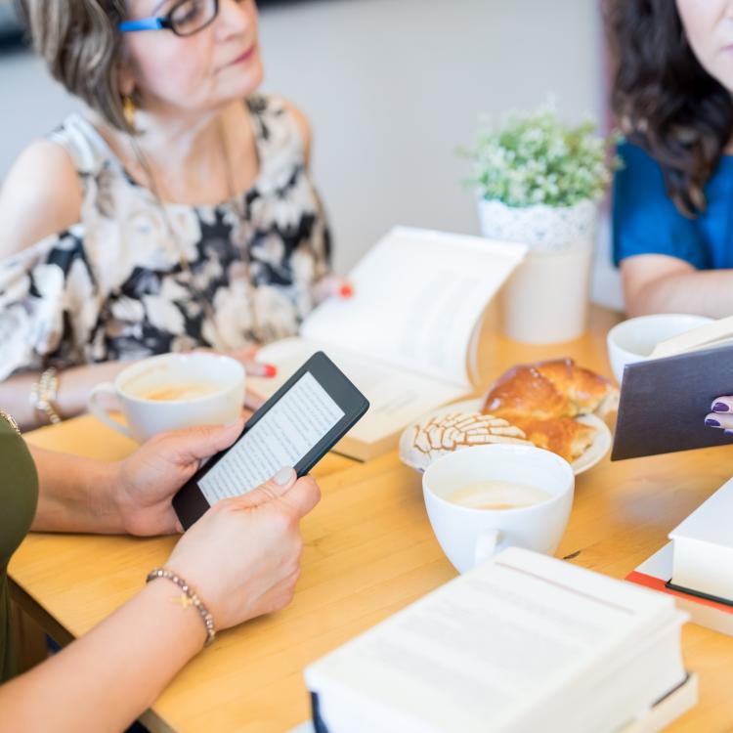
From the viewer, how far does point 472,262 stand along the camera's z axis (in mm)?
1312

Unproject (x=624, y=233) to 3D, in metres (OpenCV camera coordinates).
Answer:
(0.39, -0.20, 1.50)

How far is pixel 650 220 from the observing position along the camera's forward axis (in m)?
1.47

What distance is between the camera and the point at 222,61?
143 centimetres

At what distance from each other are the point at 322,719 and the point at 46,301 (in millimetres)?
922

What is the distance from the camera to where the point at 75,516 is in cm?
96

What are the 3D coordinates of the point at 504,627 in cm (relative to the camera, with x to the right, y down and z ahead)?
(8, 16, 60)

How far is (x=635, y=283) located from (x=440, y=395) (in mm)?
431

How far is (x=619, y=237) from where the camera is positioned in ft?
4.95

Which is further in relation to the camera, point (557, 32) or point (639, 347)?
point (557, 32)

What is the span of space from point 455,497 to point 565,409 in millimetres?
249

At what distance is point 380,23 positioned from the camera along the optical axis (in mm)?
2551

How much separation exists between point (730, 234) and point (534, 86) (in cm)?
162

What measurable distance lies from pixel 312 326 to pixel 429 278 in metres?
0.19

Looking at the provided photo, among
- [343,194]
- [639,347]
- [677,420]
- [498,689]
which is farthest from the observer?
[343,194]

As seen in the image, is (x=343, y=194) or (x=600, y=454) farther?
(x=343, y=194)

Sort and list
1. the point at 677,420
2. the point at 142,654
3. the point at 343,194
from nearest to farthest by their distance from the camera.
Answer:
the point at 142,654 → the point at 677,420 → the point at 343,194

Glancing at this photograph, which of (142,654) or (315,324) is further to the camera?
(315,324)

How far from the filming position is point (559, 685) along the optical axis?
1.77 feet

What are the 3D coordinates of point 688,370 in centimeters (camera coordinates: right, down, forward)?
(26, 0, 80)

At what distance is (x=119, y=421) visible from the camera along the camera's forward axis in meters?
1.23

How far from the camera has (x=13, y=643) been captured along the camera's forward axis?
94 cm

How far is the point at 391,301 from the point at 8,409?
0.54m
